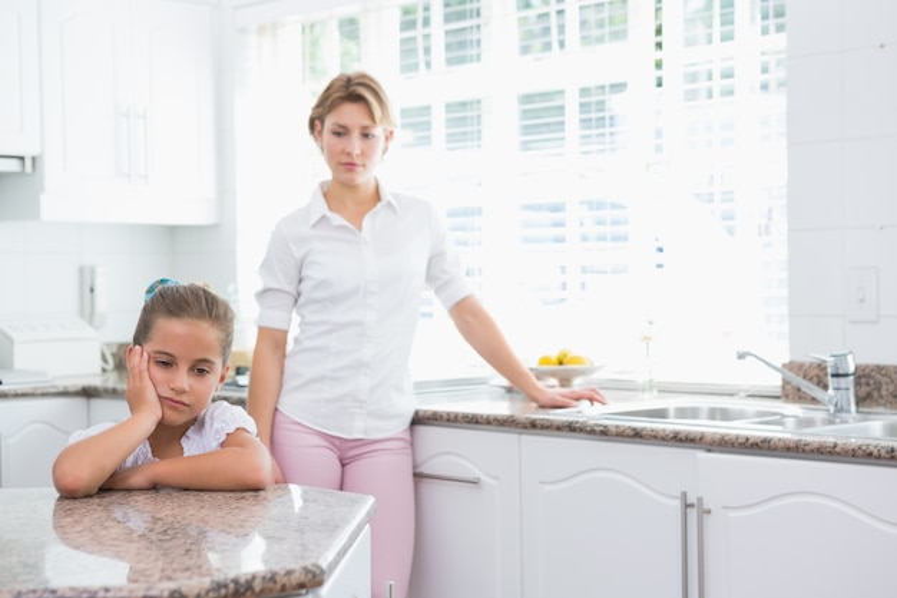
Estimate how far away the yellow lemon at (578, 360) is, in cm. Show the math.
Opposite edges: (562, 361), (591, 361)
Physical span ~ 7.6 cm
Span in pixels = 591 - 562 = 29 px
Focal length ~ 1210 px
Depth = focal length * physical span / span in pixels = 1210 * 7.6 / 29 = 317.1 cm
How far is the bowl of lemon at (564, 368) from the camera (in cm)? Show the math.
Opposite edges: (530, 367), (599, 367)
Physical span ~ 18.0 cm
Span in pixels = 599 - 530 = 69 px
Depth = focal length * physical span / span in pixels = 1210 * 18.0 / 69 = 315.7 cm
